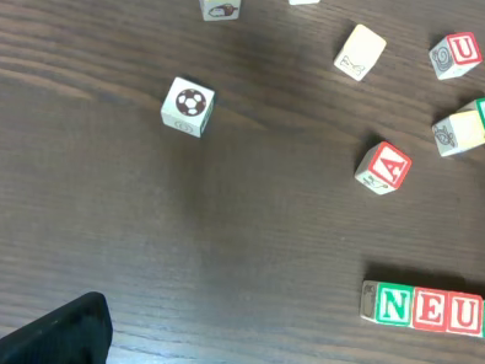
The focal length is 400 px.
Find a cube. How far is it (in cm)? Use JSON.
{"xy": [382, 165], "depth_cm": 31.6}
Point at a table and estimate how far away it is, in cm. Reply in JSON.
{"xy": [89, 224], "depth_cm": 28.5}
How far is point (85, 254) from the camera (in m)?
0.281
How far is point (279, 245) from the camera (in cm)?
31.4
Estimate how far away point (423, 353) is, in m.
0.324
